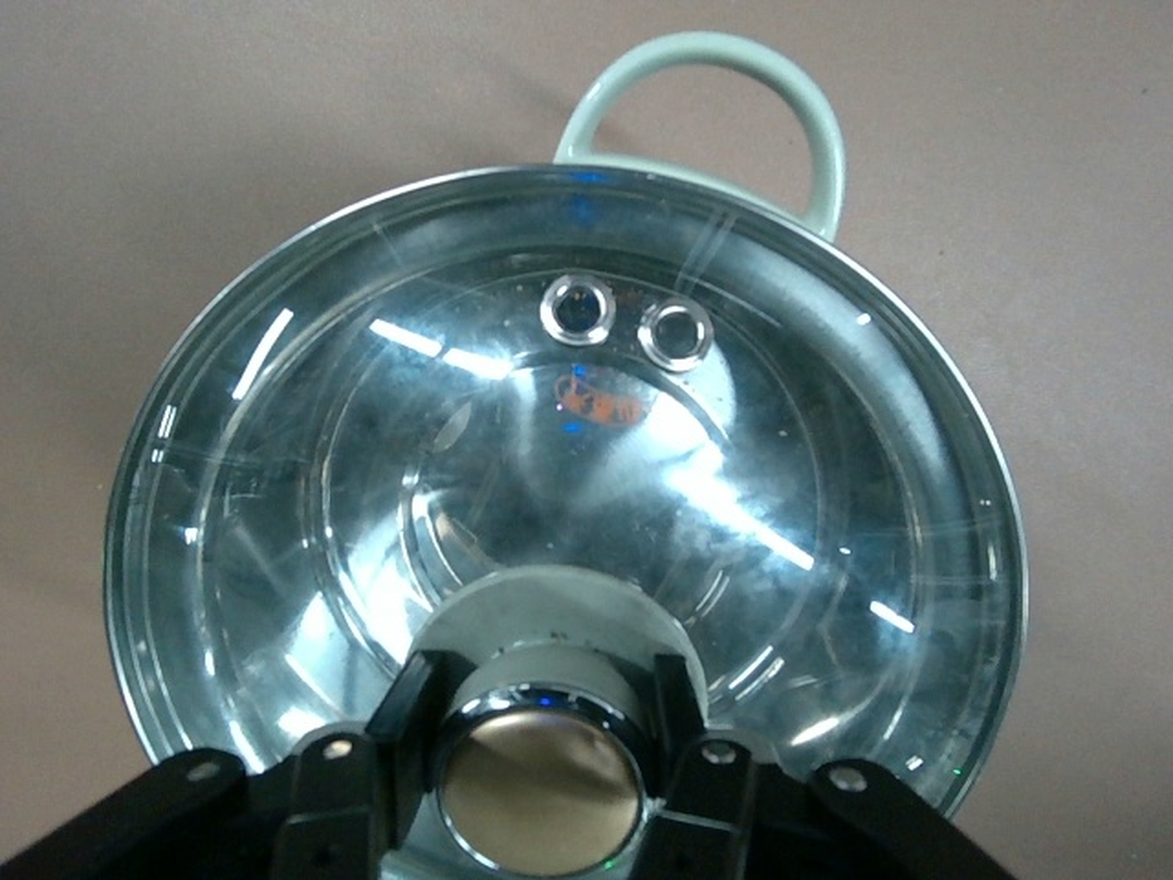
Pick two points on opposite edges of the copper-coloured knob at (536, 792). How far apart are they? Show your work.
Actual span ≈ 3.9 cm
Edges: (437, 792), (640, 792)
Span in pixels = 640 - 437 = 203 px
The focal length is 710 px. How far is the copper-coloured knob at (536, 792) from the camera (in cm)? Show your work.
Distance from the camera = focal length × actual span / span in pixels = 710 × 3.9 / 203 = 13.6 cm
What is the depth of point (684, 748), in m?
0.118
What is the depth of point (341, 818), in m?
0.091
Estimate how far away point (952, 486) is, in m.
0.178
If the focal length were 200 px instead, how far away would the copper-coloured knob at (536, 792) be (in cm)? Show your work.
Distance from the camera = focal length × actual span / span in pixels = 200 × 3.9 / 203 = 3.8 cm
